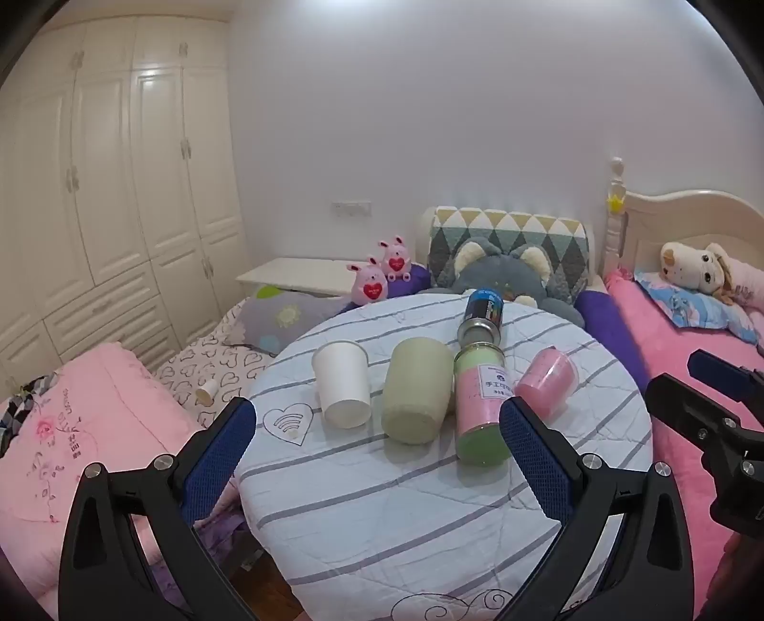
**Question:** Tell me the width of the white paper cup at (340,363) in the real world. A rough figure will do.
**Answer:** About 58 millimetres

**Question:** How long is the white paper cup at (340,363)? A rough figure will do.
**Answer:** About 103 millimetres

**Question:** How much distance lies between the small pink cup at (550,380) and the white paper cup at (340,363), point to point? A rough figure will do.
**Answer:** About 237 millimetres

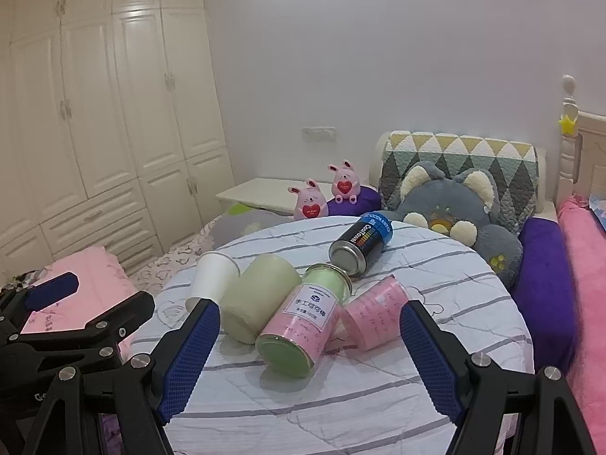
**Question:** Tell me the width of the pink cup at (370,318) in the real world. A rough figure will do.
**Answer:** About 74 millimetres

**Question:** How much distance lies between the white paper cup at (218,269) and the blue-and-black can at (360,246), point to point? A rough figure will do.
**Answer:** About 209 millimetres

